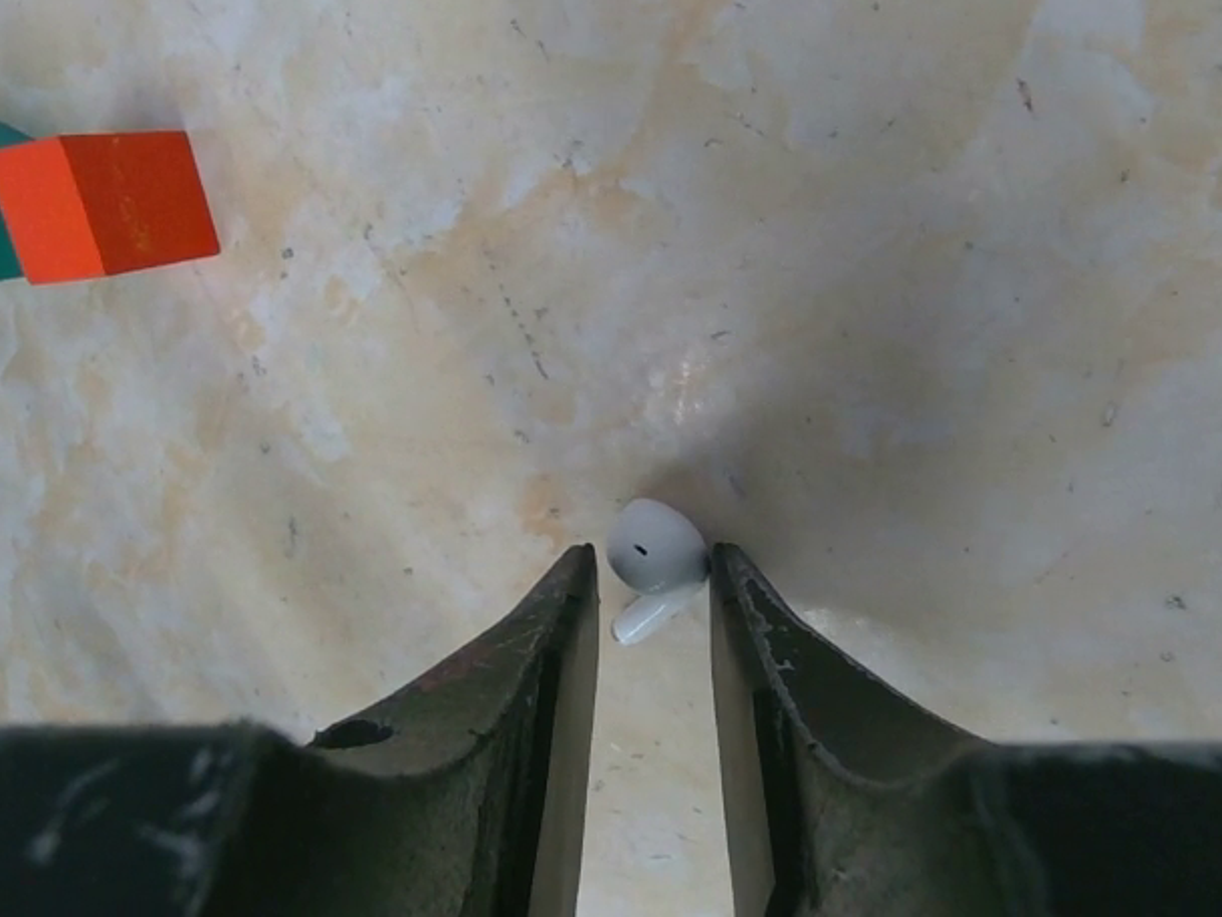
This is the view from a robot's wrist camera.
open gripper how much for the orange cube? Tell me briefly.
About 1.0 inches, judging by the image.
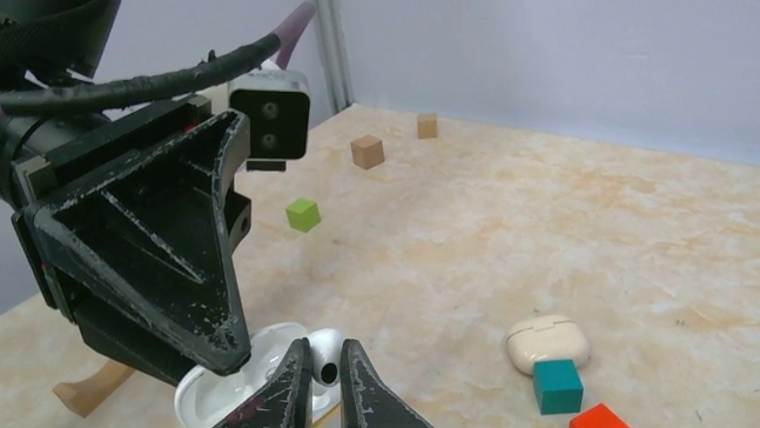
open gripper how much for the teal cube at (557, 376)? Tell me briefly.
About 1.1 inches, judging by the image.
